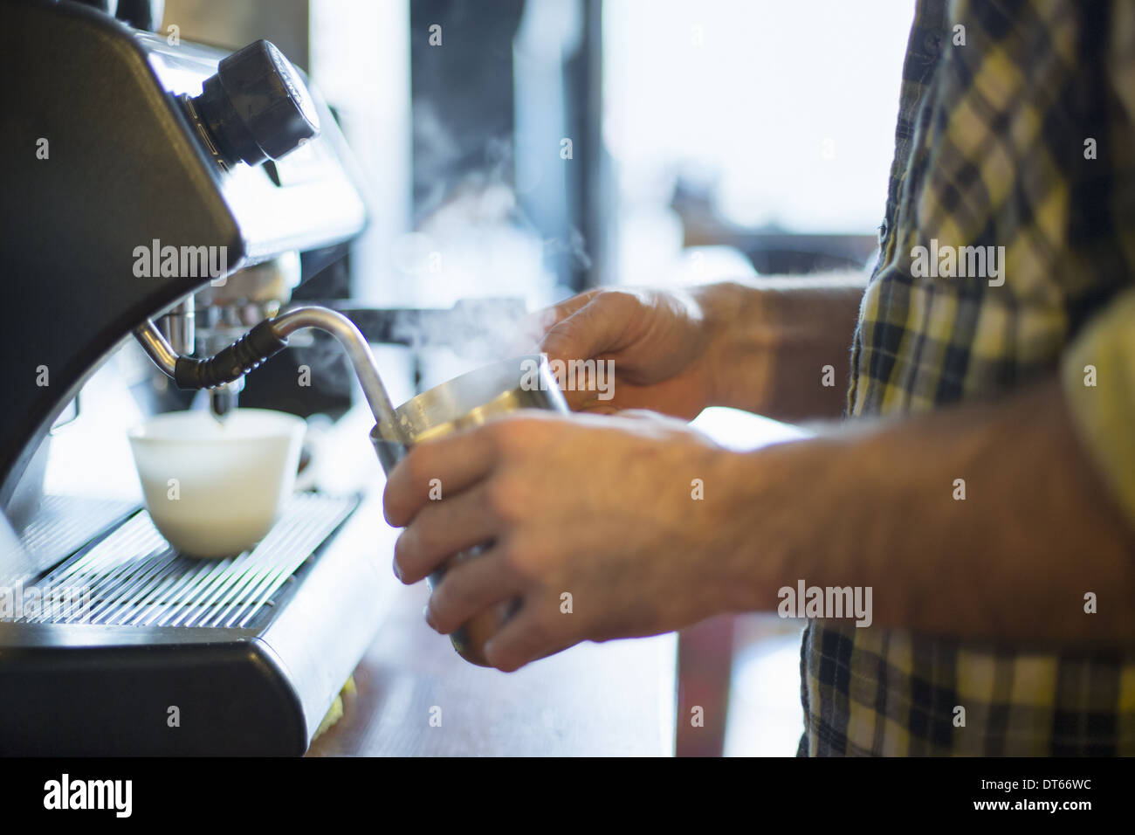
1. Quick one: is the white ceramic cup at (216, 475) under 2in wide? Answer yes or no.
No.
2. Quick one: is the black rubber hose at (230, 359) under 1in wide? Answer yes or no.
Yes.
3. What is the Euclidean distance between the steam wand at (268, 348) and the white ceramic cup at (216, 475) in inches?
5.1in.
4. Which one is less deep in the scene, the steam wand at (268, 348) or the white ceramic cup at (216, 475)?
The steam wand.
